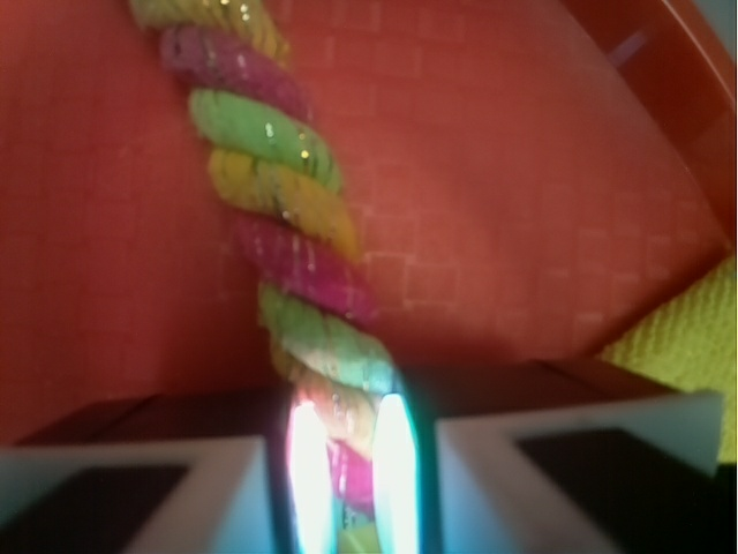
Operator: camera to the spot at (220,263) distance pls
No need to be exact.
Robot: roughly 7 centimetres
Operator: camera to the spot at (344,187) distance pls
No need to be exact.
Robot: roughly 7 centimetres
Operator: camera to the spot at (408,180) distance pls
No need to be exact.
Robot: roughly 7 centimetres
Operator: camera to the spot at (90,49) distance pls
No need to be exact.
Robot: roughly 6 centimetres
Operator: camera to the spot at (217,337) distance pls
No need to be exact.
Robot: roughly 7 centimetres
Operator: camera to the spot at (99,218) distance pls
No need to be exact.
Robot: roughly 6 centimetres
